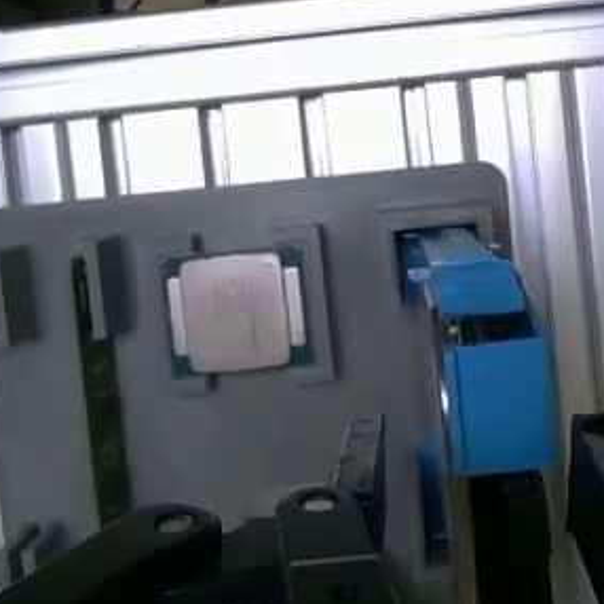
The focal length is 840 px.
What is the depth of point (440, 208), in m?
0.308
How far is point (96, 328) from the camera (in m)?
0.295
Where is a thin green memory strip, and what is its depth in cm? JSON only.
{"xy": [108, 463], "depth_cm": 30.3}
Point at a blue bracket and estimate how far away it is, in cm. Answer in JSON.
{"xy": [499, 357], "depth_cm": 16.7}
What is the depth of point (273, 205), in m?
0.316
